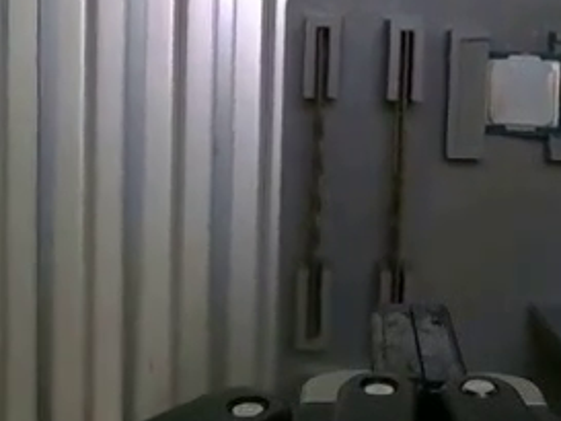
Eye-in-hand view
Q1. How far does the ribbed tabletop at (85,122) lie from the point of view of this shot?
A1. 14.8 inches

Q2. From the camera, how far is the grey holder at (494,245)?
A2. 14.6 inches

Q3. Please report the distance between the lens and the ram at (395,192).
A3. 14.4 inches

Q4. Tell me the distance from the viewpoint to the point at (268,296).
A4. 15.4 inches

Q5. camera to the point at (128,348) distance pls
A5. 15.6 inches

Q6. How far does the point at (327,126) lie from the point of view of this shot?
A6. 14.3 inches

